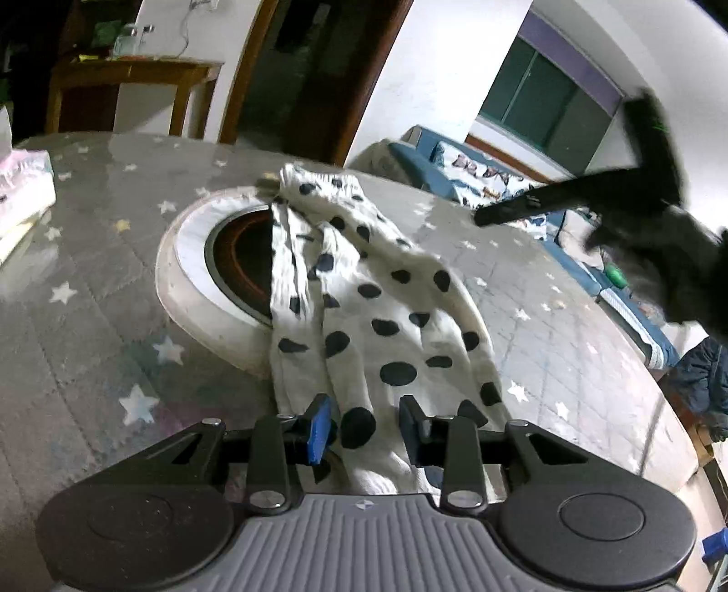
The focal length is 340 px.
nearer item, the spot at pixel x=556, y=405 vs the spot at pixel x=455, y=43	spot at pixel x=556, y=405
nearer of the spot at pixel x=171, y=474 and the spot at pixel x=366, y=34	spot at pixel x=171, y=474
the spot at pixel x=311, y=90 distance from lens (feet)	7.8
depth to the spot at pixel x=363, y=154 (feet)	7.0
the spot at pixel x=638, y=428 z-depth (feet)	1.1
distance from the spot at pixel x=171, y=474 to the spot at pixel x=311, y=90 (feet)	10.1
